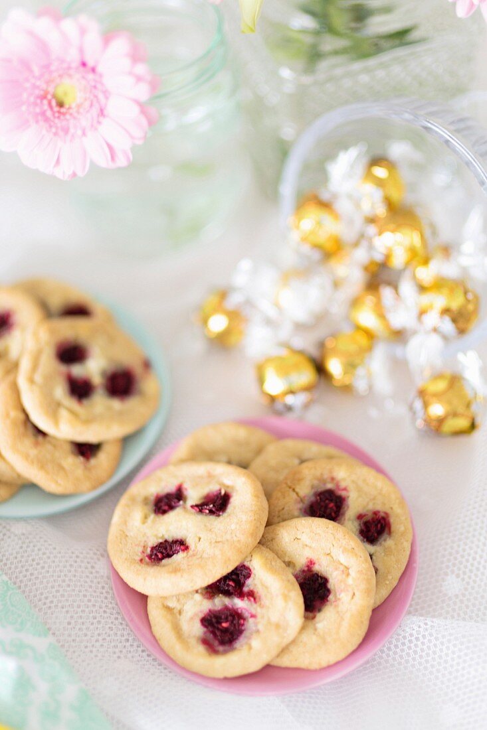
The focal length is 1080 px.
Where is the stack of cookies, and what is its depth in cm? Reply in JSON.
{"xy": [255, 563], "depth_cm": 43.4}
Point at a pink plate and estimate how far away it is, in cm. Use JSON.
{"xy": [279, 674], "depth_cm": 42.8}
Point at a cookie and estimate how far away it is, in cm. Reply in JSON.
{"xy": [186, 527], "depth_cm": 44.9}
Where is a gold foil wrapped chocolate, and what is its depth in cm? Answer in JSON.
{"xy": [447, 405], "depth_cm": 49.8}
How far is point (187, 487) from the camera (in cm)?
46.5
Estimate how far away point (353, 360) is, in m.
0.53
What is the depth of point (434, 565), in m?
0.47
